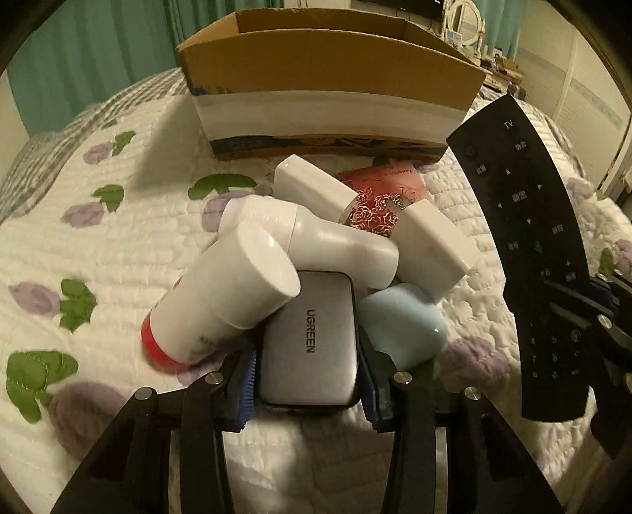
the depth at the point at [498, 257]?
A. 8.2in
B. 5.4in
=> B. 5.4in
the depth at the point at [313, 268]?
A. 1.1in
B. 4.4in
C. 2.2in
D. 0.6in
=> B. 4.4in
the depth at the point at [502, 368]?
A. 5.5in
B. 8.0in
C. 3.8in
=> C. 3.8in
